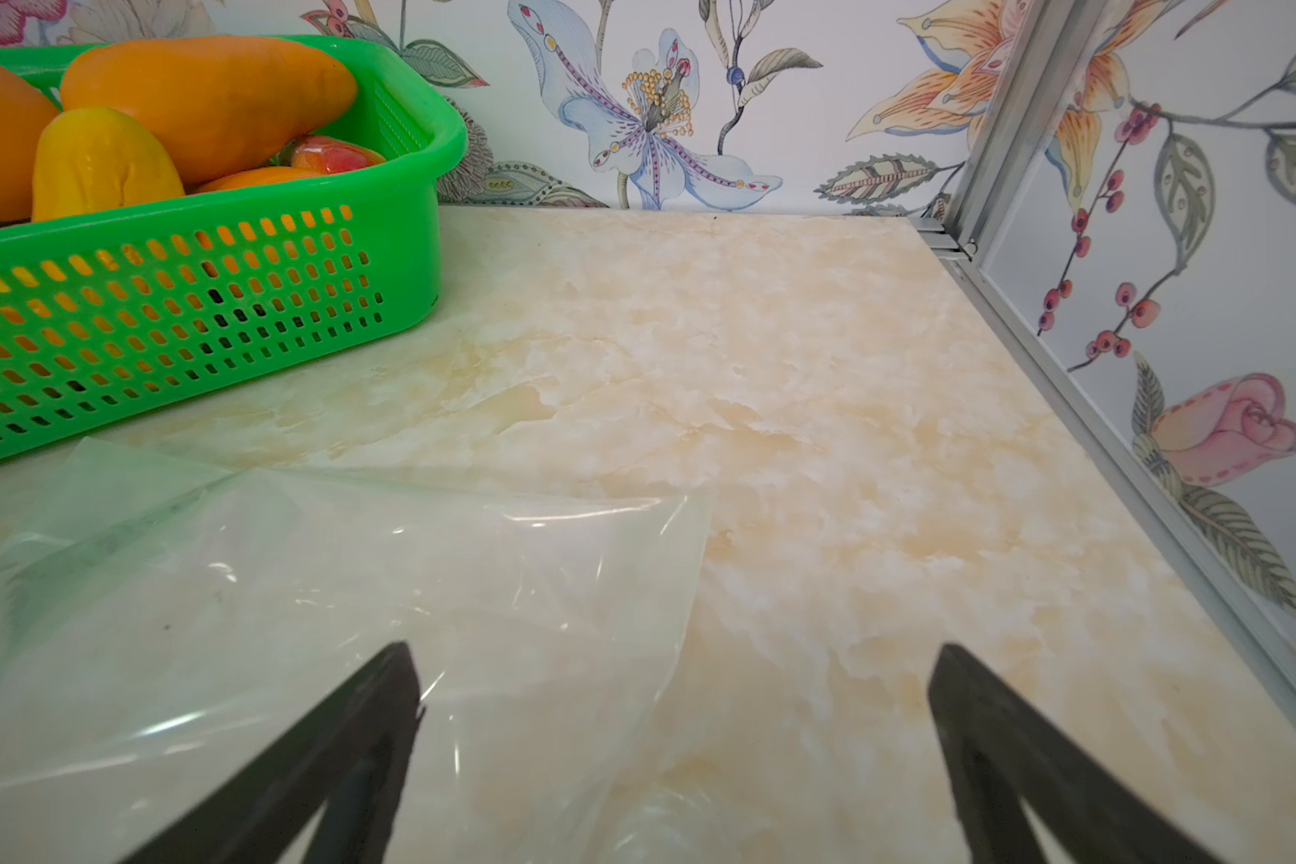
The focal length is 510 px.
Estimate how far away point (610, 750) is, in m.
0.16
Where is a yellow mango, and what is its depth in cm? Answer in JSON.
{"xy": [101, 166], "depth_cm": 22.2}
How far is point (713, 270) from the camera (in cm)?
36.3
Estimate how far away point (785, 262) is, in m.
0.38
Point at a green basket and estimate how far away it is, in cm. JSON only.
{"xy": [141, 307], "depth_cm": 20.1}
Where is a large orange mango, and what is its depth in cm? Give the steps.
Pixel: (226, 96)
Opposite edges: (206, 38), (213, 178)
Apparent size = √((213 − 206)² + (178 − 38)²) = 140 px
Actual size ≈ 7.8 cm
Depth = focal length × actual size ÷ apparent size = 510 × 7.8 ÷ 140 = 28.4 cm
